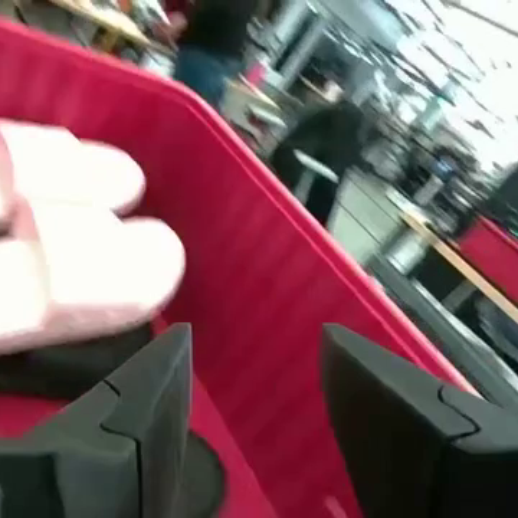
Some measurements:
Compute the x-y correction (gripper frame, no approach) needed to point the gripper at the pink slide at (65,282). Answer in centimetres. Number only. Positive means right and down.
-11.2, 7.3
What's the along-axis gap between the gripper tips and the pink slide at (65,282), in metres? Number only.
0.204
